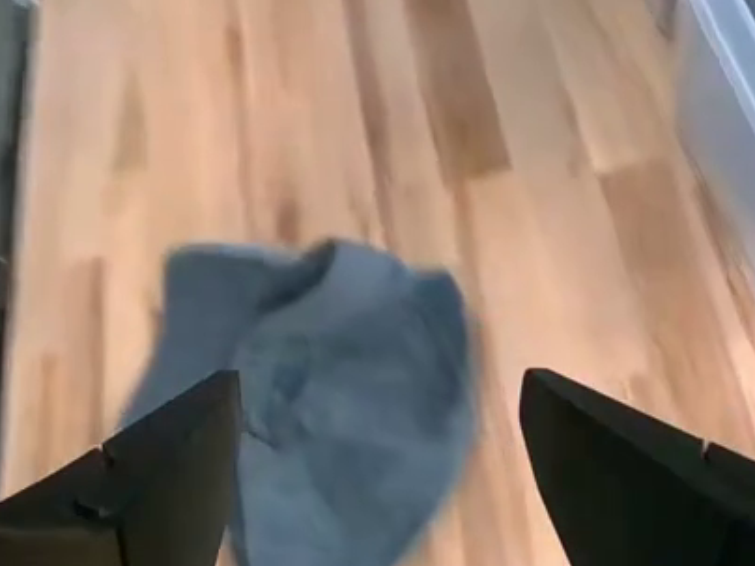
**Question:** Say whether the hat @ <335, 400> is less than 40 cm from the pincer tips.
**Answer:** Yep.

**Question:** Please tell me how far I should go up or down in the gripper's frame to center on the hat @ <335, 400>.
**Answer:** Down by 13.4 cm.

